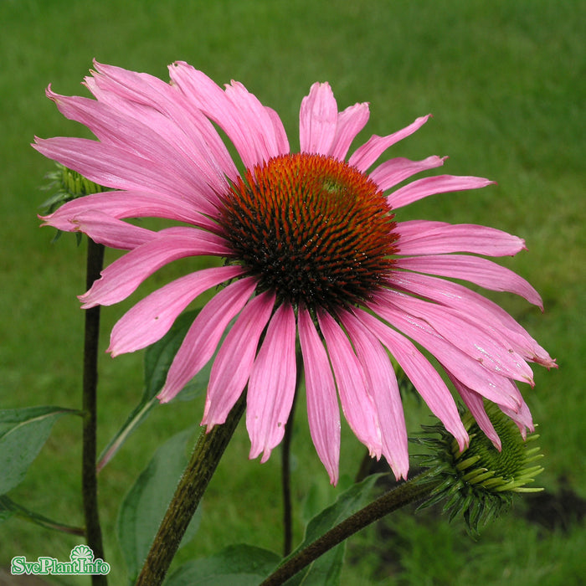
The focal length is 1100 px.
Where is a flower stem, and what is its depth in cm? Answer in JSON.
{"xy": [91, 413], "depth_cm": 21.9}
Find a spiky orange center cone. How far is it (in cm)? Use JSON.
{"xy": [310, 230], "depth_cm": 22.4}
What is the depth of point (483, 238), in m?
0.230
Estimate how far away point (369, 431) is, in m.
0.185
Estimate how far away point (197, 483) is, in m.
0.187
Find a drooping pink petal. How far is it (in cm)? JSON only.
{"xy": [116, 168], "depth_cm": 19.5}
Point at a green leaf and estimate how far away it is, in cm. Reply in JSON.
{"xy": [156, 382], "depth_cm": 23.3}
